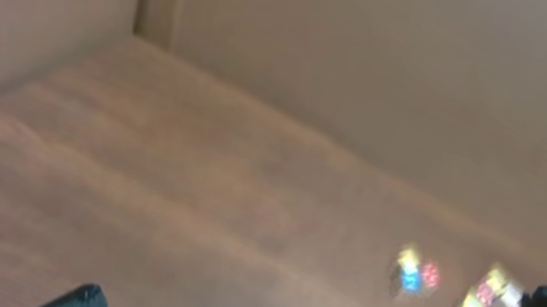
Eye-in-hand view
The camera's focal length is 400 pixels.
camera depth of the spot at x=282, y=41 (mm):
847
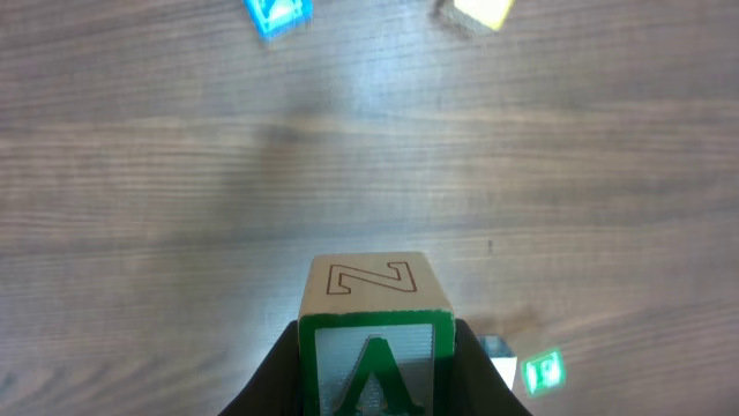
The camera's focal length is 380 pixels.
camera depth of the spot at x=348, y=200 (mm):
252
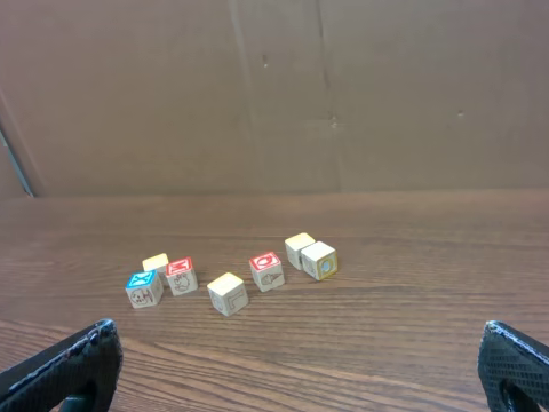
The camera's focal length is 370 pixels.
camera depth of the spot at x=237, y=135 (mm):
684
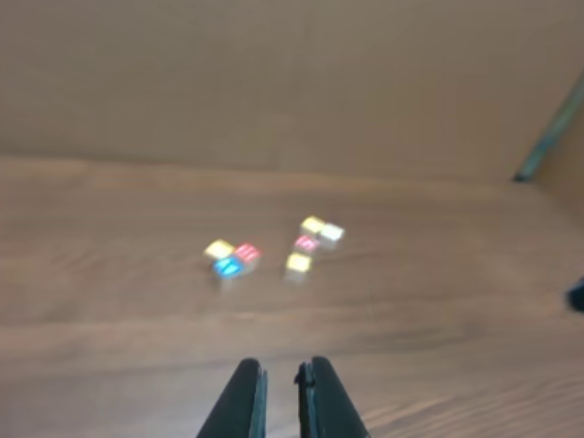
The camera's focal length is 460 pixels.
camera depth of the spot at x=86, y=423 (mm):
463
